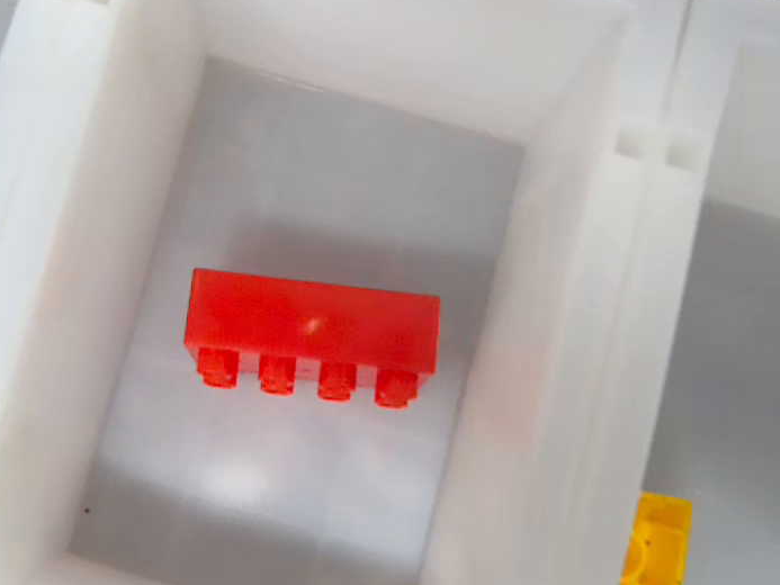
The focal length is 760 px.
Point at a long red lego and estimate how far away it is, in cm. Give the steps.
Position in the image: (313, 327)
Edge pixels: (187, 326), (436, 354)
Apparent size = sqrt((436 - 187)**2 + (354 - 326)**2) = 251 px
True size ~ 6.3 cm
Depth = focal length * true size / apparent size = 760 * 6.3 / 251 = 19.1 cm
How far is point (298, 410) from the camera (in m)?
0.22
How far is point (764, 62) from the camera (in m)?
0.15
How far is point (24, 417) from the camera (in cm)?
15.8
